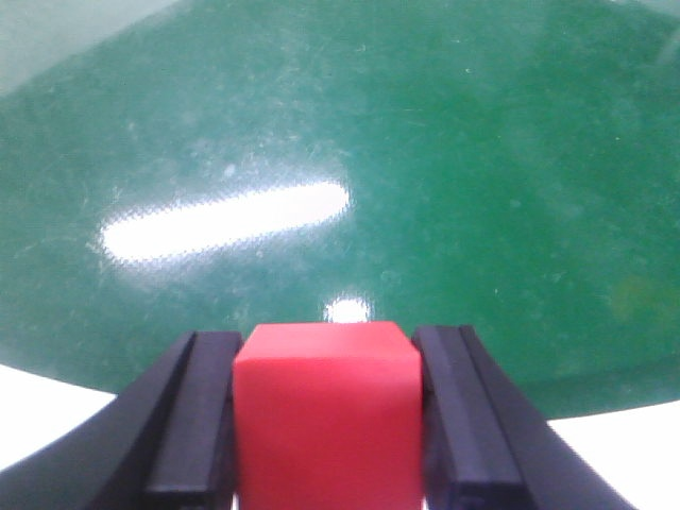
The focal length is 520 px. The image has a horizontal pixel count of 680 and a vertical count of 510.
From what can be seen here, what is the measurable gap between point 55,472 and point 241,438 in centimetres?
3.5

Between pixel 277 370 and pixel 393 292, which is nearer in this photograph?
pixel 277 370

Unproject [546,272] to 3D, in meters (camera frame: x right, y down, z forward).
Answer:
(0.152, 0.028, 0.369)

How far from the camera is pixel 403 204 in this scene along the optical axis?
398 millimetres

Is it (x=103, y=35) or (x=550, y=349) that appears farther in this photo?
(x=103, y=35)

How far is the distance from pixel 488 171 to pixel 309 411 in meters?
0.36

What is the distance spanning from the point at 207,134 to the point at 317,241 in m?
0.14

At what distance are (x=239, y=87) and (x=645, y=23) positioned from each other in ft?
1.36

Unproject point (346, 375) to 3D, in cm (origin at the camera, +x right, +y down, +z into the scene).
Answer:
(0.3, 2.6, 9.5)

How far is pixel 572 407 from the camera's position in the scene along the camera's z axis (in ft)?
1.05

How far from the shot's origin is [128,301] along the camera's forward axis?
34.6 centimetres

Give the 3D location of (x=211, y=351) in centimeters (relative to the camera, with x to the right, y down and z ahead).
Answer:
(-2.3, 2.3, 10.2)

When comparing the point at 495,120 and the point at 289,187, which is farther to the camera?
the point at 495,120

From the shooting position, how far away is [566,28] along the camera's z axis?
1.727ft

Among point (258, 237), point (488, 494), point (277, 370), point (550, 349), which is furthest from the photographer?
point (258, 237)

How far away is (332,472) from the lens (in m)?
0.10

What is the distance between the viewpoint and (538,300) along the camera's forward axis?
357 millimetres

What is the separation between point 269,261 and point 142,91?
20.4cm

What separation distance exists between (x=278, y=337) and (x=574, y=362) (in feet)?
0.95

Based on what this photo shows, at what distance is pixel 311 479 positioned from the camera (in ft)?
0.32

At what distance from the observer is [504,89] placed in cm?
47.4

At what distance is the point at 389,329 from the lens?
0.11 metres

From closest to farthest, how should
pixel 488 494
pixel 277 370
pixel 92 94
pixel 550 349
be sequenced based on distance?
pixel 488 494 → pixel 277 370 → pixel 550 349 → pixel 92 94
